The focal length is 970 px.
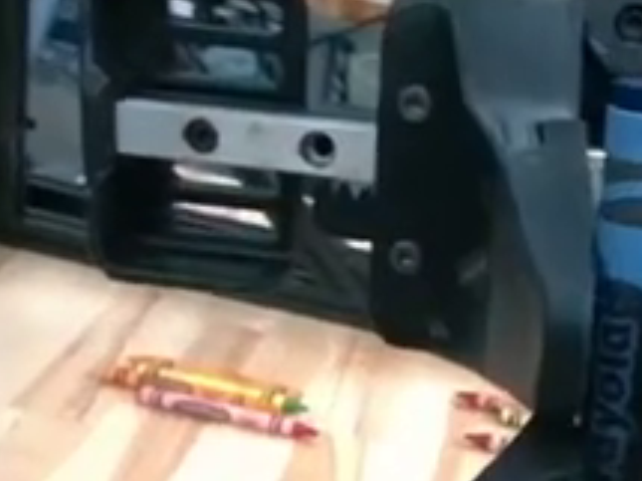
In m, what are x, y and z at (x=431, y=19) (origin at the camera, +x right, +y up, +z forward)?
(0.016, 0.031, 0.140)

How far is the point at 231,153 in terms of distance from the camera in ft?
0.557

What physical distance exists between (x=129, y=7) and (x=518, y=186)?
90 millimetres

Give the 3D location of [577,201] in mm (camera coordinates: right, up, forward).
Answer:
(29, 4, 106)

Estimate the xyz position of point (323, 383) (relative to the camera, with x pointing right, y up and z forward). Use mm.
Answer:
(4, -80, 551)

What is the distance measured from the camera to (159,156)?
0.567ft

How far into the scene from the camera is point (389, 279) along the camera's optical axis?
0.152 meters

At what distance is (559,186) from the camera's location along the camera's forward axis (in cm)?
10.8

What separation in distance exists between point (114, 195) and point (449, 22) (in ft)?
0.234

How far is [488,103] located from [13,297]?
0.510 metres

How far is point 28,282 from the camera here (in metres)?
0.615

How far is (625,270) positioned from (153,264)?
10.9cm

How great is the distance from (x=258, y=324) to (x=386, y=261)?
45.5 centimetres

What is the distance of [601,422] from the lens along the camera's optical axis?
9.5 cm

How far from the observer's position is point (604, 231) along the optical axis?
9.7 cm

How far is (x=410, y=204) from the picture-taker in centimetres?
14.7

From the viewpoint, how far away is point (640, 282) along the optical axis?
9.4 cm

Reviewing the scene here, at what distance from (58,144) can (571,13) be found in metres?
0.578
